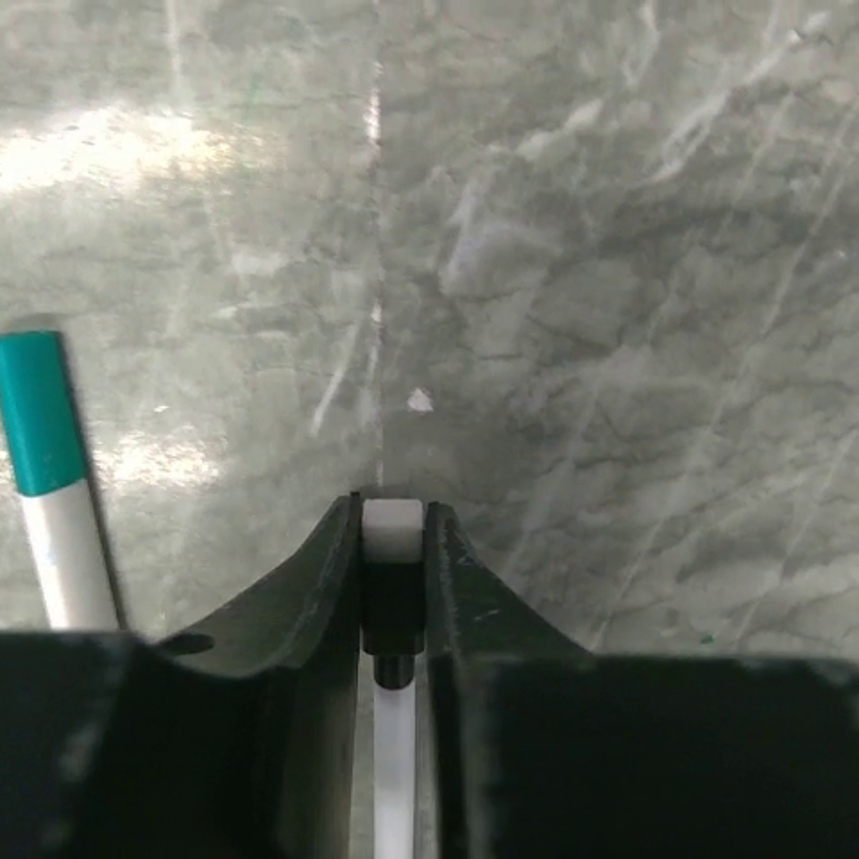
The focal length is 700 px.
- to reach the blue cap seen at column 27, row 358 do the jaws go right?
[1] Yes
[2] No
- [2] No
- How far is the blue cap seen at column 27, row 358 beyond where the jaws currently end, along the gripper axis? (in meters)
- 0.012 m.
